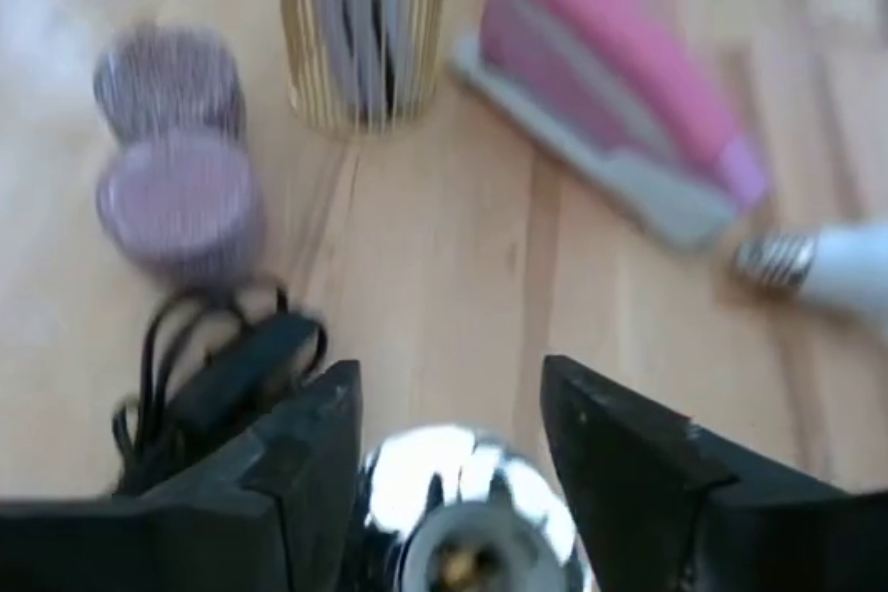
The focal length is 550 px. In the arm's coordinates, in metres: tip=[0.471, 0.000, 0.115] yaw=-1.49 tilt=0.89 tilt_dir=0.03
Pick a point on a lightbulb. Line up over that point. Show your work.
Lightbulb: pixel (855, 265)
Where the gripper would land: (415, 500)
Gap right in the image ≈ 0.183 m
Gap up in the image ≈ 0.089 m
Image right, in the arm's axes = (cos(yaw), sin(yaw)) = (cos(-1.49), sin(-1.49)) = (0.081, -0.997)
Image up, in the arm's axes = (-sin(yaw), cos(yaw)) = (0.997, 0.081)
Move = gap right · image right + gap up · image up = 0.183 · (0.081, -0.997) + 0.089 · (0.997, 0.081) = (0.104, -0.175) m
Target = tip + move = (0.471, 0.000) + (0.104, -0.175) = (0.575, -0.175) m
Length of the move = √(0.104² + (-0.175)²) = 0.204 m
Lined up to begin with (within 0.02 m)? 0.204 ≥ 0.02, so no
